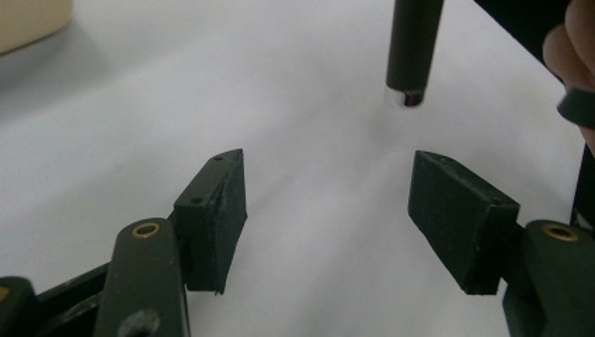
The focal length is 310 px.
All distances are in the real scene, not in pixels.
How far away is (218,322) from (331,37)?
200 millimetres

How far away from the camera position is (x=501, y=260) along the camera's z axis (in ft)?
0.24

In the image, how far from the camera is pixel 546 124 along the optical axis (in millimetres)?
294

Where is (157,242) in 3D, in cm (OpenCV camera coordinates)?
(-3.0, 1.6, 6.5)

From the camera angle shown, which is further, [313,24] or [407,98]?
[313,24]

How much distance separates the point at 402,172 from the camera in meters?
0.20

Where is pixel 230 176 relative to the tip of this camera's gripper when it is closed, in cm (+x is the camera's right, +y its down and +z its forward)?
(-2.9, 0.0, -2.4)

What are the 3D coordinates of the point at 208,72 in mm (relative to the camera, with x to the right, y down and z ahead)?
(-51, -55, 175)

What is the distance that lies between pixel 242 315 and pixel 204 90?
116 millimetres

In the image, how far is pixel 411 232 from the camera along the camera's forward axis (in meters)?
0.18

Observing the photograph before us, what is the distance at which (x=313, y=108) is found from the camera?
19.3 centimetres

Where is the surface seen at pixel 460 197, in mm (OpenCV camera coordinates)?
(43, 7, 79)

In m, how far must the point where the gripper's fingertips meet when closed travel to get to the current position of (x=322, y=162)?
0.07

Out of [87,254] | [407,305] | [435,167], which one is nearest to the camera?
[435,167]

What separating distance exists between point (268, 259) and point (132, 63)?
0.12 meters

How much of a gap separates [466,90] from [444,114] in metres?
0.05

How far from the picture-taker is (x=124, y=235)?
6.7cm

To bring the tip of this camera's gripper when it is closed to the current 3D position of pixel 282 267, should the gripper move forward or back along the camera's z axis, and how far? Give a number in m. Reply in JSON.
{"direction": "forward", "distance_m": 0.034}

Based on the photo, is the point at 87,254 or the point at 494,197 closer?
the point at 494,197

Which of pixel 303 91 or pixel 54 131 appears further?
pixel 303 91

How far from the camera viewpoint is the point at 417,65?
132mm

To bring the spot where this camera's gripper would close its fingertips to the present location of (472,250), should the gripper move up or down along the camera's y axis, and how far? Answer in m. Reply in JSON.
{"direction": "down", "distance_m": 0.018}

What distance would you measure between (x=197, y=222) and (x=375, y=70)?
20.0 cm

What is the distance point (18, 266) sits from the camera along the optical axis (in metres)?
0.11

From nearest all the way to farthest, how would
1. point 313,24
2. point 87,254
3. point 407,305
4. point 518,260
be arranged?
point 518,260, point 87,254, point 407,305, point 313,24

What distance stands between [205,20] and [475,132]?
0.721ft

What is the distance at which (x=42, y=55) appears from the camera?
143mm
